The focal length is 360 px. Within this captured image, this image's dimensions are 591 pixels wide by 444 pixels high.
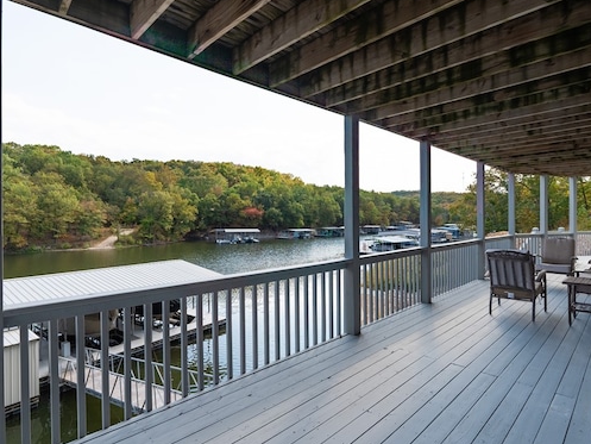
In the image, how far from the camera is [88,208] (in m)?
5.79

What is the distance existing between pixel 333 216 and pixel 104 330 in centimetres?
643

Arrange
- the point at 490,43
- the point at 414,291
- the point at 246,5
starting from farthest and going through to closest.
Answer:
the point at 414,291 > the point at 490,43 > the point at 246,5

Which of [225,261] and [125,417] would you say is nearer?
[125,417]

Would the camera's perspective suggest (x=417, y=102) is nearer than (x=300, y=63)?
No

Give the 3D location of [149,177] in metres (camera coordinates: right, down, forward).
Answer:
(-3.16, -0.96, 8.10)

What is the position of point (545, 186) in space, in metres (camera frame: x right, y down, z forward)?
(6.60, -0.94, 9.15)

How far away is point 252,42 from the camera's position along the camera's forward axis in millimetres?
3006

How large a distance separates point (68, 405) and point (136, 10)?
7.80m

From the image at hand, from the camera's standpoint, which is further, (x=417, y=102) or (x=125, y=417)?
(x=417, y=102)

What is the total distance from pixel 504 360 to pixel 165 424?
3.07m

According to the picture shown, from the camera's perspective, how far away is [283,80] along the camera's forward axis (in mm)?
3387

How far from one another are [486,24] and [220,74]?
2.14 m

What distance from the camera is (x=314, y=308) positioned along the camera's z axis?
4011mm

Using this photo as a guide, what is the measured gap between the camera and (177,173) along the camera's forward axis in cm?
927

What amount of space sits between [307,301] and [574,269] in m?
5.99

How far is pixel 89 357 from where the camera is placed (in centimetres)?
720

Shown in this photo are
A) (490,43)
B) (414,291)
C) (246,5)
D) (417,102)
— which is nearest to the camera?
(246,5)

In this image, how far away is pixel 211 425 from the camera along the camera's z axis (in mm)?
2555

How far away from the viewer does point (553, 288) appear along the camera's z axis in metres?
6.62

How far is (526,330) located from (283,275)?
314 cm

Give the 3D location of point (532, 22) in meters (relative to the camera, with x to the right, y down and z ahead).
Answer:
(1.70, -1.44, 2.48)

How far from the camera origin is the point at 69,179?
6.03 metres
